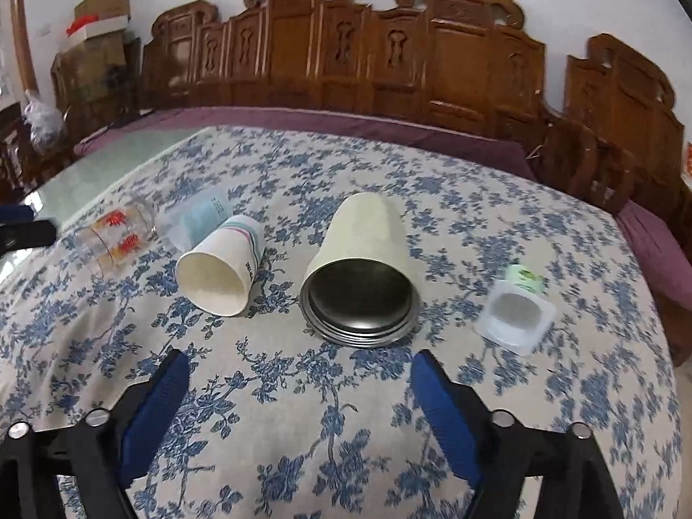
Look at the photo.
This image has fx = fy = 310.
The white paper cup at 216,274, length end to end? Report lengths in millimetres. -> 96 mm or so.
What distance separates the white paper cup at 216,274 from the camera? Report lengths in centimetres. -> Roughly 26 cm.
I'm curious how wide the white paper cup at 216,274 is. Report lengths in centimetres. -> About 6 cm.
